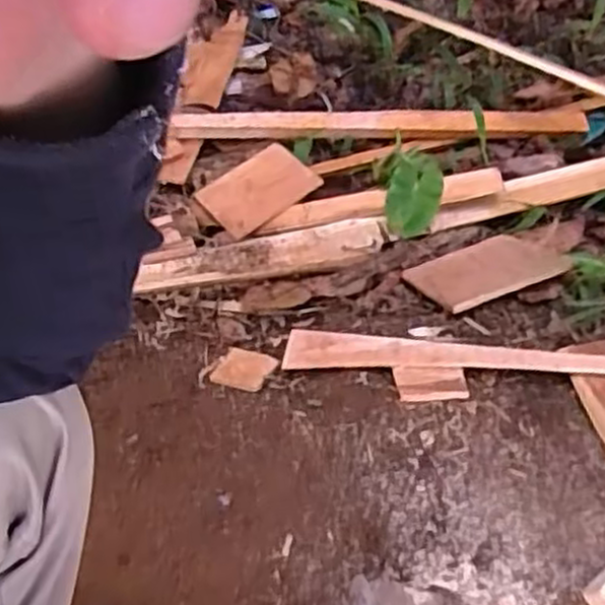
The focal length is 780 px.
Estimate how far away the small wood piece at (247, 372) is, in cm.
86.1
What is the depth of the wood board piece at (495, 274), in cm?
94.2
